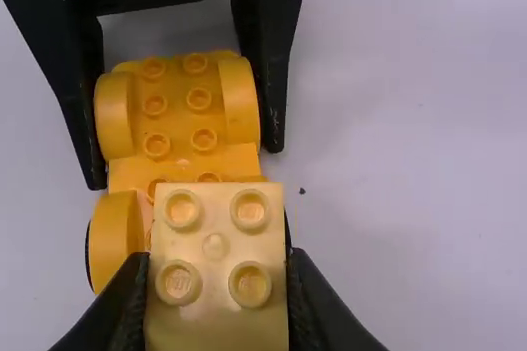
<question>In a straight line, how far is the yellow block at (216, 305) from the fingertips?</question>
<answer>0.009m</answer>
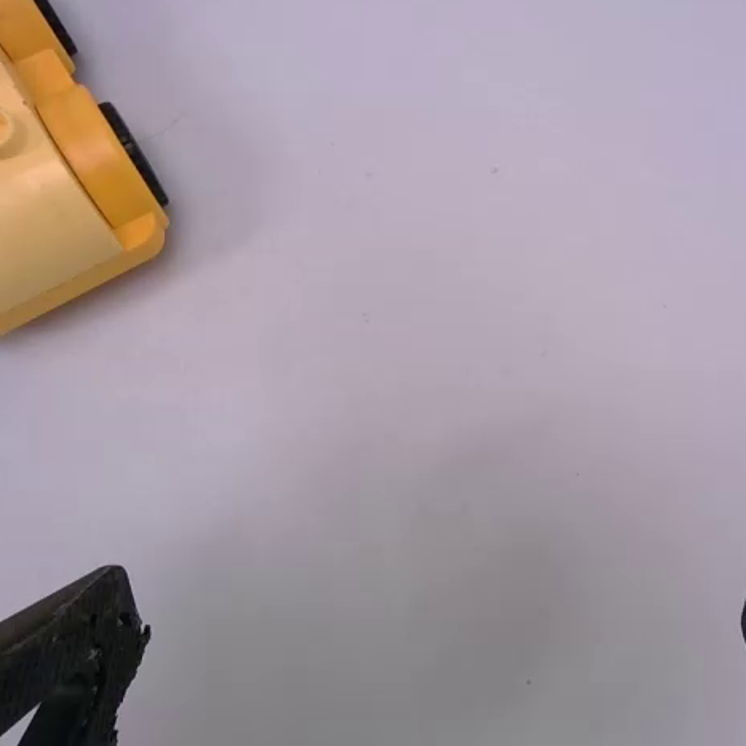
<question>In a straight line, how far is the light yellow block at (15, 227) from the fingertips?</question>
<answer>0.111m</answer>
